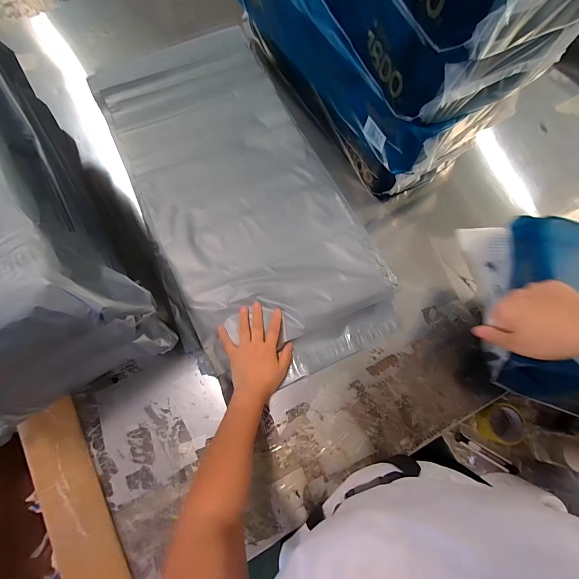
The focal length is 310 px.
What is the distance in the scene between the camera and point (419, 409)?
0.54 m

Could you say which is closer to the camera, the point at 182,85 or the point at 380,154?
the point at 380,154

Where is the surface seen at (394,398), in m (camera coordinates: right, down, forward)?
(0.183, 0.191, 0.546)

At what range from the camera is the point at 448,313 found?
590 millimetres

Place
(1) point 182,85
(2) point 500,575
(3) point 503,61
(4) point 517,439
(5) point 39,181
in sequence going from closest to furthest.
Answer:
1. (2) point 500,575
2. (5) point 39,181
3. (3) point 503,61
4. (1) point 182,85
5. (4) point 517,439

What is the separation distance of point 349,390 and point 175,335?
31.8 centimetres

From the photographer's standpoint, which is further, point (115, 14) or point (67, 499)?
point (115, 14)

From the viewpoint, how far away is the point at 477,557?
0.692 feet

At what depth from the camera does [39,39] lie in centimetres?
72.3

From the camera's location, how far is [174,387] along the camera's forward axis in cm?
54.4

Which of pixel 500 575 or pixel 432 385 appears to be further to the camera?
pixel 432 385

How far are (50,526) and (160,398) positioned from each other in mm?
229

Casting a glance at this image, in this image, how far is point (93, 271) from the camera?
0.32 meters

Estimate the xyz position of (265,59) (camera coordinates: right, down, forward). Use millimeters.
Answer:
(-57, -556, 755)

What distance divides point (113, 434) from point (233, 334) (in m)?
0.25

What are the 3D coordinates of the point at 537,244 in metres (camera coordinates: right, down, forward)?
(0.327, -0.059, 0.412)

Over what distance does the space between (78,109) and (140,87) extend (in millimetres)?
154

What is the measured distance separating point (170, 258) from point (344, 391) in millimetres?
401

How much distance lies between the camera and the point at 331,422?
53.4cm

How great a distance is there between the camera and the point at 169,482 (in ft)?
1.65

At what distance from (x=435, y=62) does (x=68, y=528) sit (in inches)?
32.18

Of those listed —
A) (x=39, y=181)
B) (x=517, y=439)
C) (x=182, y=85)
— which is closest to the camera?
(x=39, y=181)

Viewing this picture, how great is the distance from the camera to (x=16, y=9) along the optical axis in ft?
2.49
